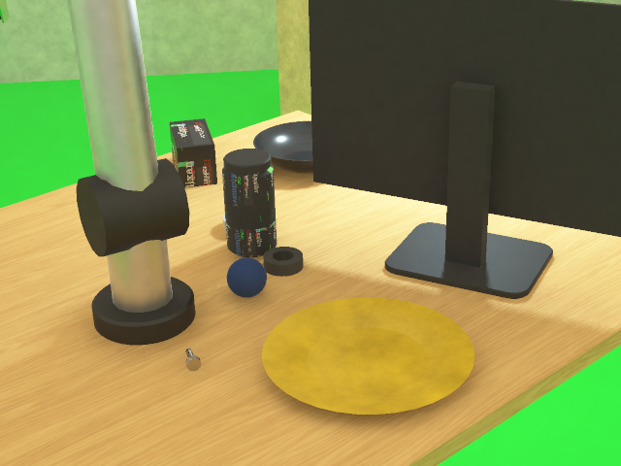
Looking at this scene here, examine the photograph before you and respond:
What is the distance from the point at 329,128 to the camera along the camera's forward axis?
159.7 centimetres

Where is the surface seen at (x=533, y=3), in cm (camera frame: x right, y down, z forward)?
(29.0, -29.8, 137.6)

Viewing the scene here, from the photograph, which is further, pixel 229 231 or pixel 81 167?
pixel 81 167

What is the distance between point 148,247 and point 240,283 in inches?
6.32

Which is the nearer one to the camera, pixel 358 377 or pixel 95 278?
pixel 358 377

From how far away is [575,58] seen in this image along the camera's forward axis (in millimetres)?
1380

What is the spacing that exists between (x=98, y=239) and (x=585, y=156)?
2.156ft

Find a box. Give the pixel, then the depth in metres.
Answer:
[193, 152], 1.831 metres

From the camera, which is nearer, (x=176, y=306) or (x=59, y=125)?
(x=176, y=306)

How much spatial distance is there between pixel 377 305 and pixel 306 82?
1636 mm

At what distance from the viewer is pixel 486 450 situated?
2.34 meters

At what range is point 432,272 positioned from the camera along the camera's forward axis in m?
1.54

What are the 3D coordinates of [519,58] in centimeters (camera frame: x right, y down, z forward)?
(28.0, -23.3, 141.5)

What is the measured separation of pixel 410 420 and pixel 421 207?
1.923ft

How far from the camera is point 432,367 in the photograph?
1327mm

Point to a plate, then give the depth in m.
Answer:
[368,355], 1.358 m

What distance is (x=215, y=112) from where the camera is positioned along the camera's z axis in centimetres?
433.5

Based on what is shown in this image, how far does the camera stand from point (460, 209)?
4.992ft

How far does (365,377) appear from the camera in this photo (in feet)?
4.31
